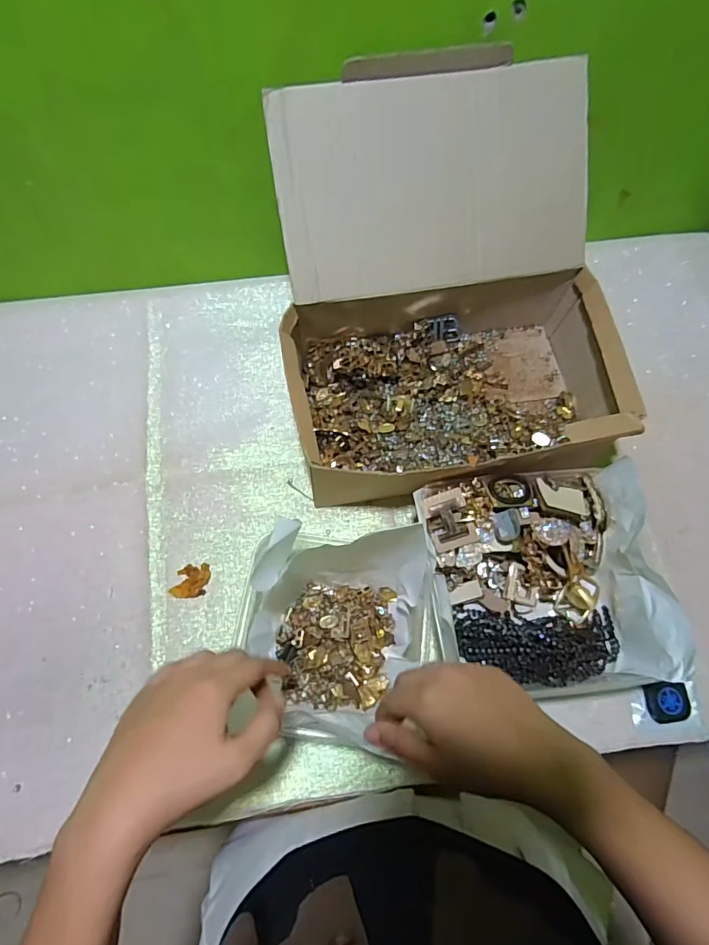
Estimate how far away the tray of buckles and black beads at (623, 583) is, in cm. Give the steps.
Edges: (456, 644), (677, 599)
True size: about 21.4 cm
Size in pixels = sqrt((677 - 456)^2 + (644 - 599)^2) = 226 px
Focal length: about 490 px
Depth = focal length * true size / size in pixels = 490 * 21.4 / 226 = 46.4 cm
